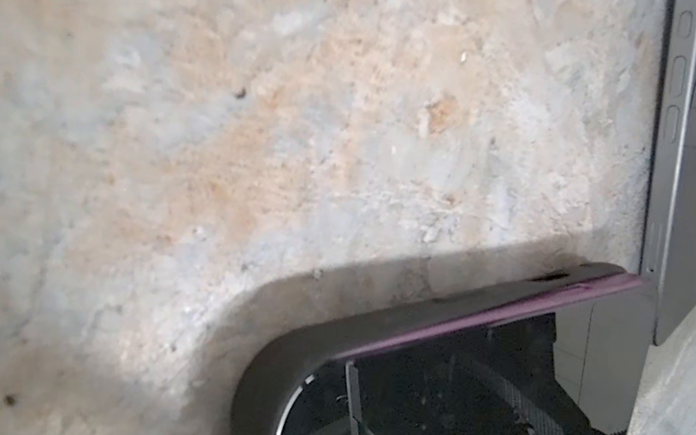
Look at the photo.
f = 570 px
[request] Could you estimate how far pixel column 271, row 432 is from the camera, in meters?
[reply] 0.087 m
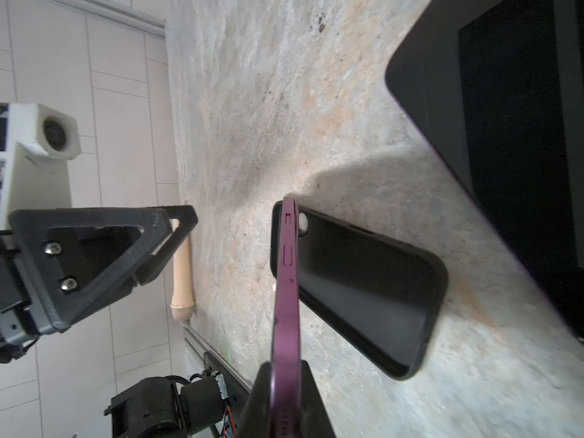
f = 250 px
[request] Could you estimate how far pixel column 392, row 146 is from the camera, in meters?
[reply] 0.150 m
